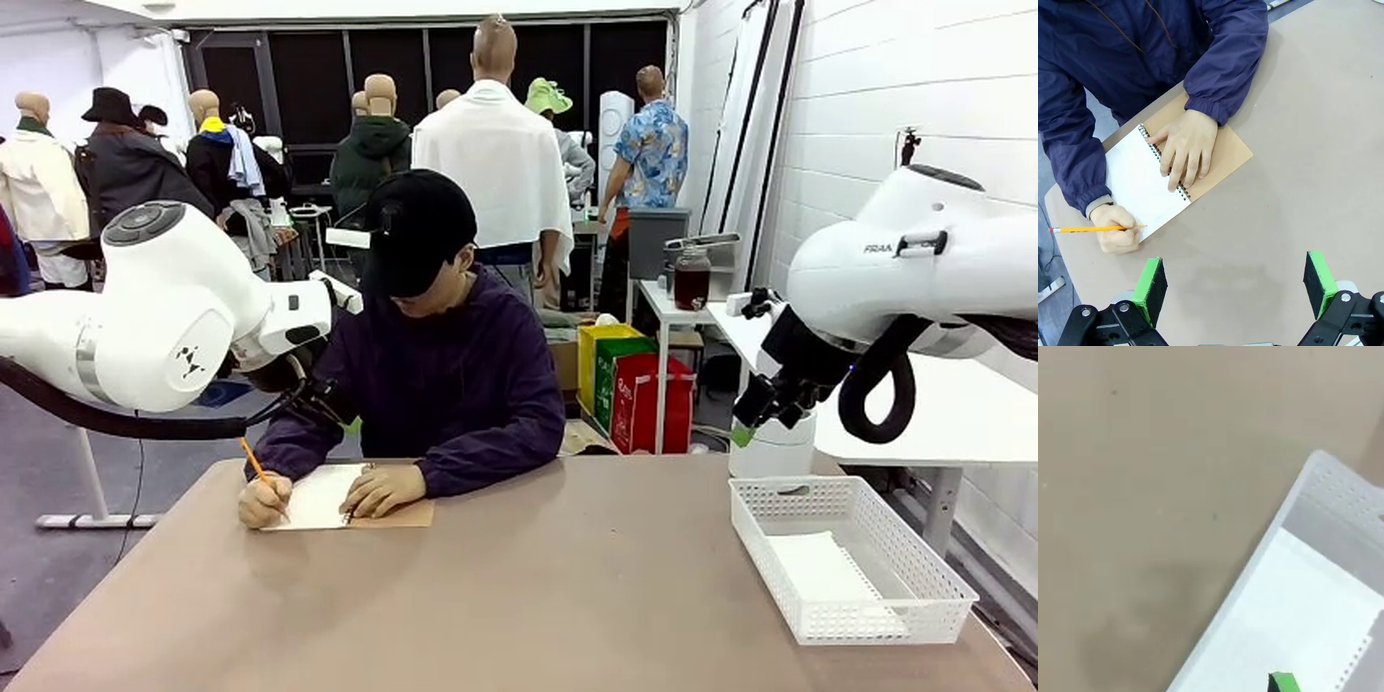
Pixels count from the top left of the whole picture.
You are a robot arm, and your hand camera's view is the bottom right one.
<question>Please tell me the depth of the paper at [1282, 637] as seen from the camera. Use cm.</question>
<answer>The camera is separated from the paper at [1282, 637] by 39.1 cm.</answer>
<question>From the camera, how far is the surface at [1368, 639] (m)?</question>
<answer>Looking through the camera, the surface at [1368, 639] is about 0.400 m away.</answer>
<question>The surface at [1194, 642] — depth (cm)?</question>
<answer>From where the picture was taken, the surface at [1194, 642] is about 38.4 cm away.</answer>
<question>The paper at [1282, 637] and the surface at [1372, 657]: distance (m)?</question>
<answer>The distance from the paper at [1282, 637] to the surface at [1372, 657] is 0.099 m.</answer>
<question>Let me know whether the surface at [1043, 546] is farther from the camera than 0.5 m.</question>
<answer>No.</answer>
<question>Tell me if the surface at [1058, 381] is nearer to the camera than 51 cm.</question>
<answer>Yes.</answer>
